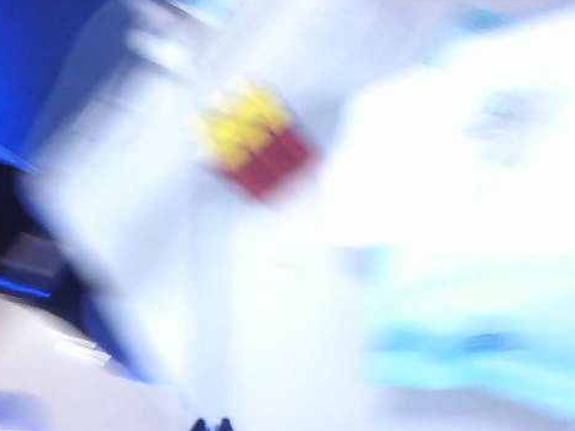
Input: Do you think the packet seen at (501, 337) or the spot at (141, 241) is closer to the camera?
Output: packet seen at (501, 337)
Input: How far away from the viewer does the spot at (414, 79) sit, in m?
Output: 0.304
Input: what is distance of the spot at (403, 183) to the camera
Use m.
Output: 0.281
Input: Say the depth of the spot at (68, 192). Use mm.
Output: 562
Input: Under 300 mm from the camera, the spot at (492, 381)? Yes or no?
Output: yes
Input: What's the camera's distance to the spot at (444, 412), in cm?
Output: 26.0
